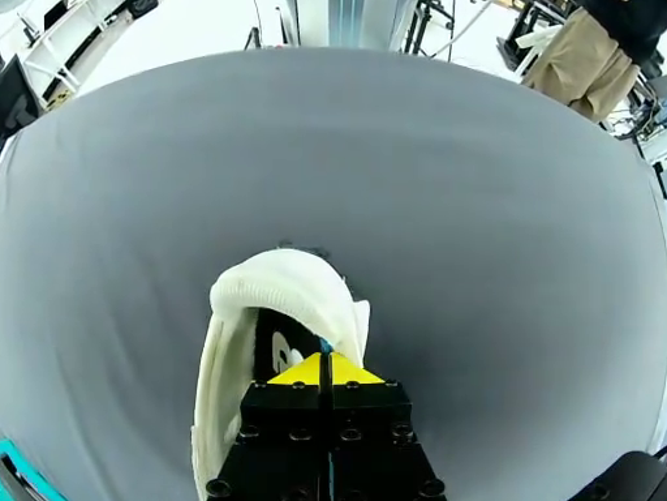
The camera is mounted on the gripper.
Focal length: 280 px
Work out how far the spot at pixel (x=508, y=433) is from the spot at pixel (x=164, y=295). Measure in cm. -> 32 cm
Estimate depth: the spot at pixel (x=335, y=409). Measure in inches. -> 3 in
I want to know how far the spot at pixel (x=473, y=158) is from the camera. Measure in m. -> 0.23 m
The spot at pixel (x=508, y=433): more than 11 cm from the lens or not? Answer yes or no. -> yes
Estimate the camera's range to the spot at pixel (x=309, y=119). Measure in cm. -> 24 cm
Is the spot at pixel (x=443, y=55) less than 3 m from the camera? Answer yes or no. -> yes
